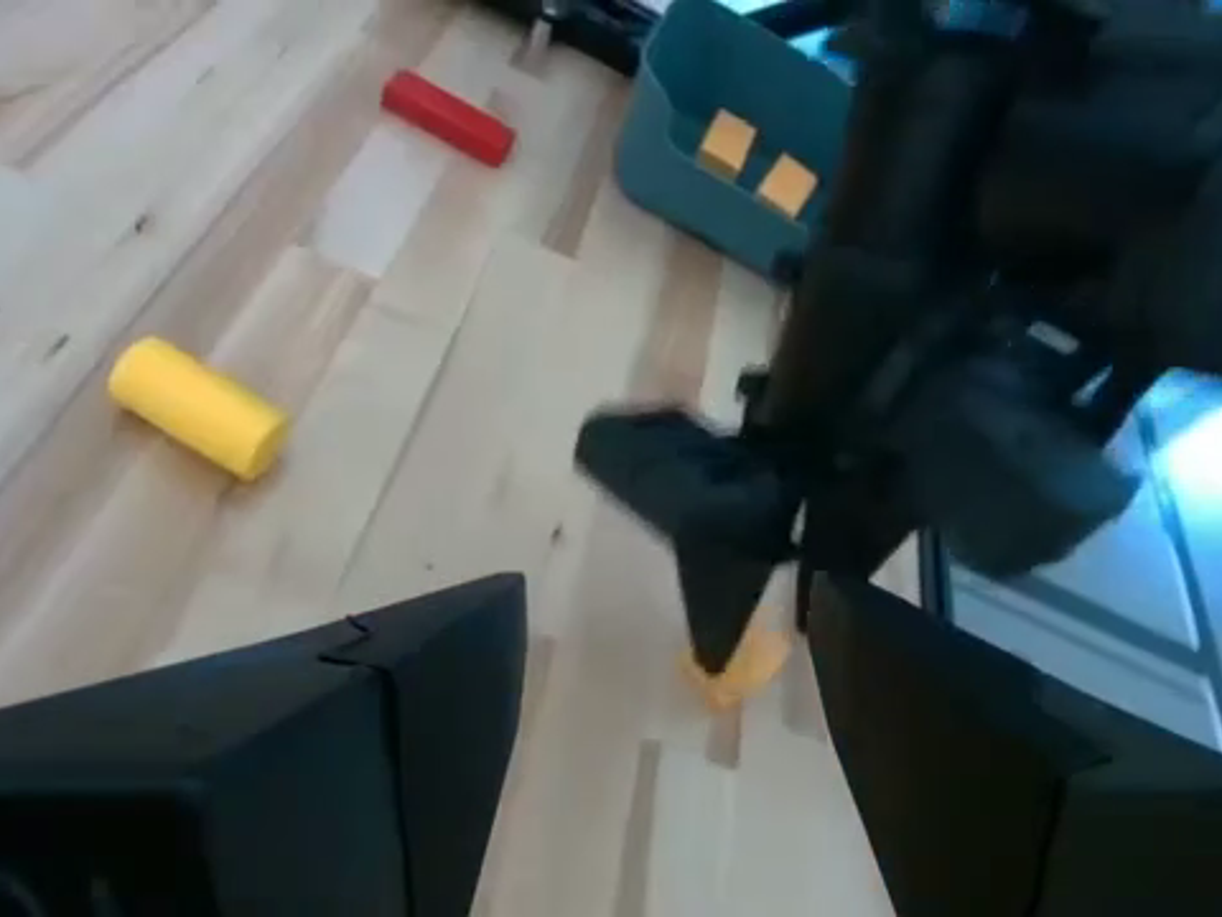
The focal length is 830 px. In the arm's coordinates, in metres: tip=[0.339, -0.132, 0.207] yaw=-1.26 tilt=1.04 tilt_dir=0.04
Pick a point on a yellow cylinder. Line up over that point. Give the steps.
Yellow cylinder: at (217, 419)
Going straight down, the gripper lands at: (348, 883)
Offset right in the picture: about -0.080 m
Offset up in the picture: about 0.149 m
Picture right, in the arm's axes = (cos(yaw), sin(yaw)) = (cos(-1.26), sin(-1.26)) = (0.306, -0.952)
Picture up, in the arm's axes = (-sin(yaw), cos(yaw)) = (0.952, 0.306)
Move = offset right * picture right + offset up * picture up = -0.080 * (0.306, -0.952) + 0.149 * (0.952, 0.306) = (0.117, 0.122) m
New position = tip + move = (0.339, -0.132) + (0.117, 0.122) = (0.456, -0.010) m
Distance to move = sqrt(0.117^2 + 0.122^2) = 0.169 m
Lined up before moving (within 0.02 m)? 0.169 >= 0.02, so no
